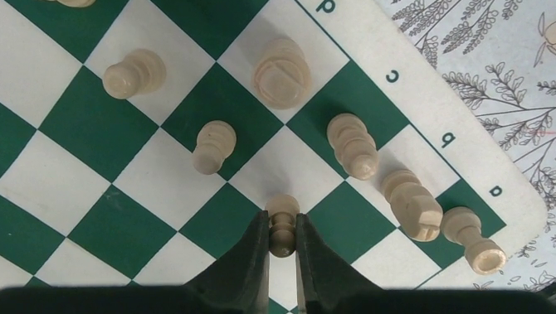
Estimate depth: the spot at x=78, y=244. Measure in cm. A rough figure will do. 17 cm
Estimate depth: the spot at x=499, y=181. Measure in cm. A rough figure will do. 16 cm
Estimate depth: the spot at x=274, y=12. Measure in cm. A rough figure will do. 13 cm
Estimate depth: the spot at x=48, y=176. Measure in cm. A rough figure will do. 16 cm
Estimate depth: the spot at x=526, y=285. Measure in cm. A rough figure will do. 18 cm
Estimate depth: the spot at x=338, y=137. Measure in cm. A rough figure will do. 13 cm
Say how far the spot at x=274, y=12 is from the spot at x=499, y=181. Measure in cm. A rough figure will do. 12 cm
